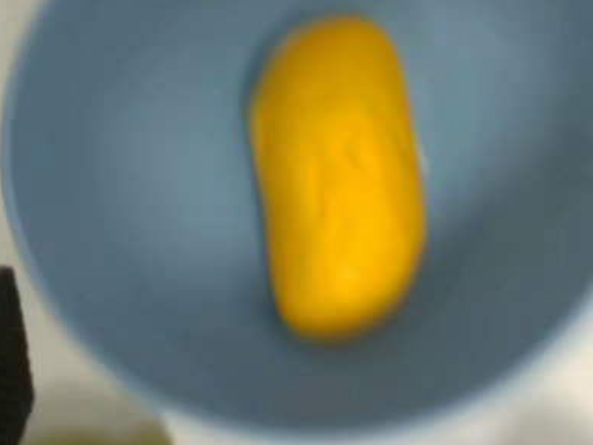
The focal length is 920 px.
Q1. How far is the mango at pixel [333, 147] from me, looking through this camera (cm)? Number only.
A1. 31.7

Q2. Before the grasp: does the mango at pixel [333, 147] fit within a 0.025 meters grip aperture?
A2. Nope

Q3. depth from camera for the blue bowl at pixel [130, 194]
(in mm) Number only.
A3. 334

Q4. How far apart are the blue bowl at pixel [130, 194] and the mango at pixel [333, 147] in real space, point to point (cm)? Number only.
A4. 7.8

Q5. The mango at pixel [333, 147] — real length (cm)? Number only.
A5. 11.4

